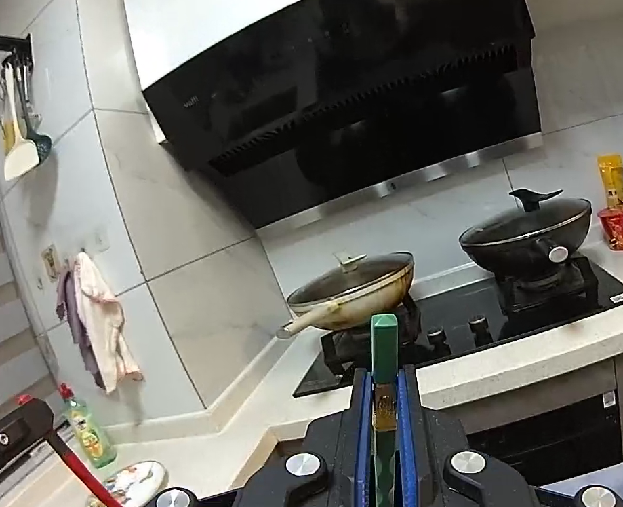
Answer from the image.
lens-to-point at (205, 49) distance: 86.6 cm
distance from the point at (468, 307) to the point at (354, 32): 69.7 cm
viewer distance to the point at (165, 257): 91.2 cm
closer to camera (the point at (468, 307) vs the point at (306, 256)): the point at (468, 307)
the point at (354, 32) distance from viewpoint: 80.0 cm
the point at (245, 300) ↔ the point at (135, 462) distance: 53.7 cm
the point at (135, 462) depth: 83.2 cm
